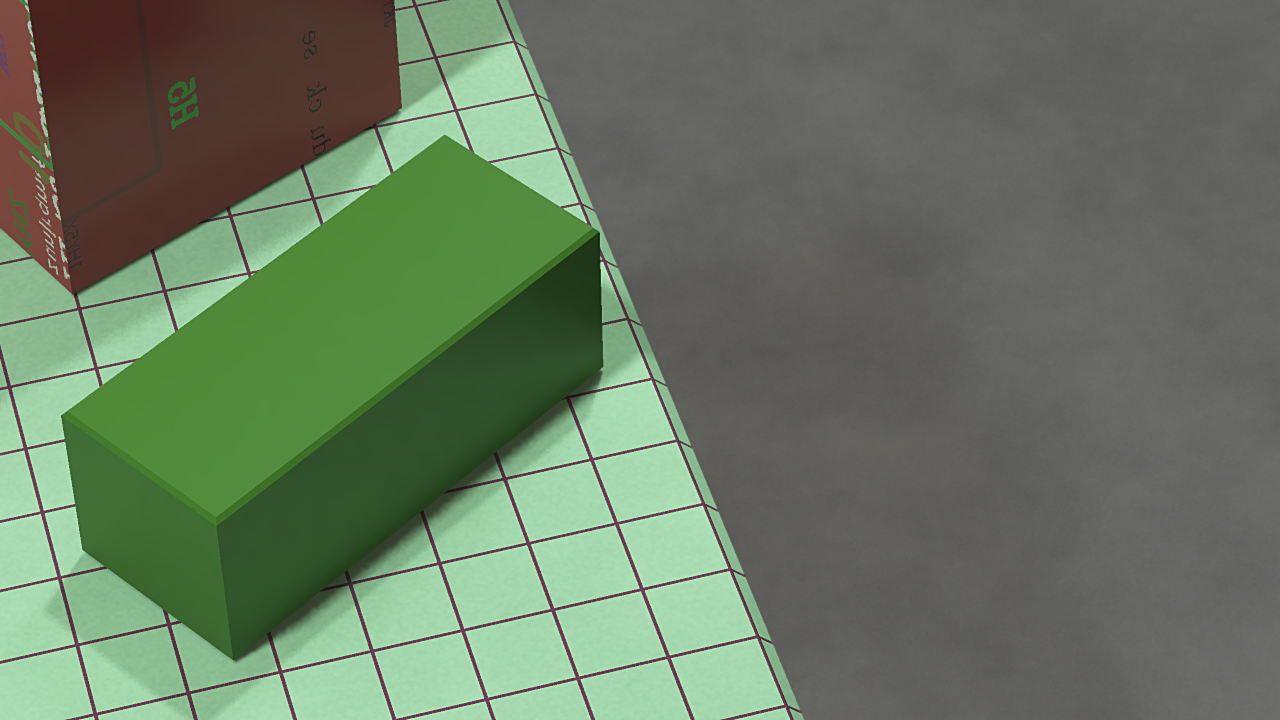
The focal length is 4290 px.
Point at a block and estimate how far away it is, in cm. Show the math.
Position in the image: (335, 394)
Opposite edges: (108, 568), (562, 208)
Size in the image = √((562 - 108)² + (568 - 208)²) = 579 px
Actual size ≈ 7.8 cm
Distance from the camera = focal length × actual size / size in the image = 4290 × 7.8 / 579 = 57.8 cm
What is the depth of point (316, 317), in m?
0.568
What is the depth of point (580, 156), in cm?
161.8
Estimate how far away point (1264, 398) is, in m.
1.526
